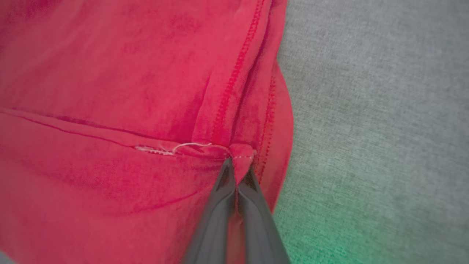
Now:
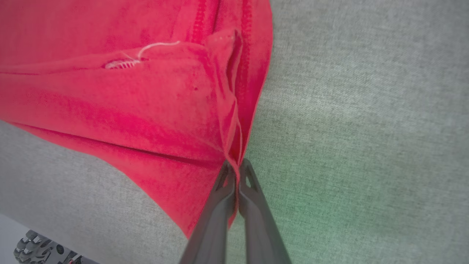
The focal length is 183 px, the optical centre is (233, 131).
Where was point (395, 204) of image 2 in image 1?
out of view
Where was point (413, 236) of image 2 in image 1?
out of view
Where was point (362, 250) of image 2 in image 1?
out of view
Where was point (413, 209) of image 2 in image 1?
out of view
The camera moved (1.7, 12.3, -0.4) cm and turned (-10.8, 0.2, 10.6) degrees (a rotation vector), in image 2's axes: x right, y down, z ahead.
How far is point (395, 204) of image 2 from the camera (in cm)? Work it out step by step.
Same point in image 1: out of view, so can't triangulate
Estimated depth ≈ 9.5 cm
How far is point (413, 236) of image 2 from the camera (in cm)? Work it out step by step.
Same point in image 1: out of view, so can't triangulate
Estimated depth ≈ 9.4 cm
